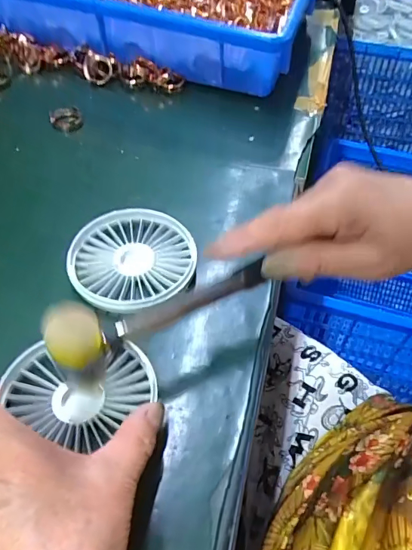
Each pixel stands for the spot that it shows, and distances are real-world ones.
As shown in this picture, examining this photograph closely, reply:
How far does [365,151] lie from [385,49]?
451mm

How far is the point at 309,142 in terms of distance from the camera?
1.348ft

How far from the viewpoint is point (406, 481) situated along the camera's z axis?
7.64 inches

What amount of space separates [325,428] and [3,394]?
293 mm

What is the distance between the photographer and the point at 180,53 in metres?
0.439

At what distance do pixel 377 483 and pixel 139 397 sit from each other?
0.503 ft

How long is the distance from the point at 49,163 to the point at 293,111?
23.7 cm

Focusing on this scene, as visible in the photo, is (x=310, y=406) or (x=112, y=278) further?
(x=310, y=406)

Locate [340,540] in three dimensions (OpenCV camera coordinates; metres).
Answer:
(0.078, 0.155, 0.227)

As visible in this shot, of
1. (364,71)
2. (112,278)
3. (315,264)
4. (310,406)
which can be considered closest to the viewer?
(315,264)

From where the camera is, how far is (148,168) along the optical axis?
382 millimetres

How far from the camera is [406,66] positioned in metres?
1.224

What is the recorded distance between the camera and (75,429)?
0.240 meters

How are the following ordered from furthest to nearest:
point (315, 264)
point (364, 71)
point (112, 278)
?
point (364, 71), point (112, 278), point (315, 264)

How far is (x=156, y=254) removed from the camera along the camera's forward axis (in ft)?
1.043

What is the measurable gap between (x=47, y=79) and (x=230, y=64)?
0.608 ft

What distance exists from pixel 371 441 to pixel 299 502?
0.084 m

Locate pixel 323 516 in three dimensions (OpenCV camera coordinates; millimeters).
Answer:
(75, 156, 254)

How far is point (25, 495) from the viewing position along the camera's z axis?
165mm

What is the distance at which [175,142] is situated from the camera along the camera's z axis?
1.330 feet

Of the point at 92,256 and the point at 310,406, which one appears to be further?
the point at 310,406

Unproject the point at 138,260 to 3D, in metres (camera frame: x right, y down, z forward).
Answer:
(-0.047, -0.009, 0.315)

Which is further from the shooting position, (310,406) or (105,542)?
(310,406)
